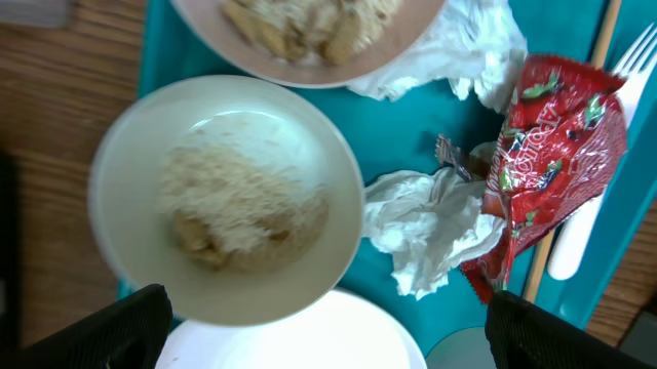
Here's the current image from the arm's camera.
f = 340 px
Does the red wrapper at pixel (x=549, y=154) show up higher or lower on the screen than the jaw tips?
higher

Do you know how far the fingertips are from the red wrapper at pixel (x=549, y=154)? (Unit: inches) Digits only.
5.0

